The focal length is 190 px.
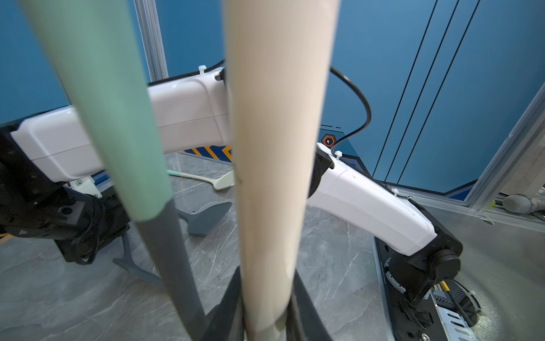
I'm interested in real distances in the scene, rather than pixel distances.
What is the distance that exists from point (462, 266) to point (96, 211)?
0.665 metres

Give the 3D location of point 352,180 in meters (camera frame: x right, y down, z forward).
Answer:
(0.093, 0.013, 0.205)

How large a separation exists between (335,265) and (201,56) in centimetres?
66.3

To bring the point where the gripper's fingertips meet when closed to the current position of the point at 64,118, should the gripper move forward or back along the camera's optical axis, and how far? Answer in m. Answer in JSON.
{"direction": "forward", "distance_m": 0.063}

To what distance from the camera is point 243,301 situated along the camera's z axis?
0.074m

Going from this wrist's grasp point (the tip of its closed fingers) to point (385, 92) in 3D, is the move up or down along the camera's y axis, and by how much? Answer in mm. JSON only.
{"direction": "up", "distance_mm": 234}

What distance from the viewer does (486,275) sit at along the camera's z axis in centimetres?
37.4

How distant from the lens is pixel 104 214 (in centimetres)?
28.8

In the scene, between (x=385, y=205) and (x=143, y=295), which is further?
(x=143, y=295)

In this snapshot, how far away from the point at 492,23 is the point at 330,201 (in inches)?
21.02

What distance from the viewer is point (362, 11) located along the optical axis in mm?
445

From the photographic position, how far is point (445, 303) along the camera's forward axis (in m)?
0.332

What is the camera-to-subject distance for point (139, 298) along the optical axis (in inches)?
12.05

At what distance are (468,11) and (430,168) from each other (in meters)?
0.344

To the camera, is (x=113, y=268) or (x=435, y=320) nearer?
(x=435, y=320)

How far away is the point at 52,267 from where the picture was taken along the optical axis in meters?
0.339

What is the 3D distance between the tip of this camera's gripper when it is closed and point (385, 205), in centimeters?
19.2

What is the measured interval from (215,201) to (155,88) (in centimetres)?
37.7

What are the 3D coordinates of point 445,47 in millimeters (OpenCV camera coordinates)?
(402, -250, 426)

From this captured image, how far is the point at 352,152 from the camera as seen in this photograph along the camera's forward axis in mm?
595

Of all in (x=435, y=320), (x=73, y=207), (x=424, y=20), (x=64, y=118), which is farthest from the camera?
(x=424, y=20)

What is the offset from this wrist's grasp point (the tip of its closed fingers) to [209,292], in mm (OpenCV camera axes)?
(-96, 145, 224)

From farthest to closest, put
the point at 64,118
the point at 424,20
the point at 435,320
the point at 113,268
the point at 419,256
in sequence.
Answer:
the point at 424,20, the point at 113,268, the point at 435,320, the point at 419,256, the point at 64,118

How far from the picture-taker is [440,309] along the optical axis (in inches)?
12.58

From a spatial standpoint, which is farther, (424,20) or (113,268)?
(424,20)

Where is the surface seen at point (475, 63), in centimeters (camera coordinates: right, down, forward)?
(46.7, -21.7, 42.4)

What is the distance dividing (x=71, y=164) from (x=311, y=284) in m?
0.365
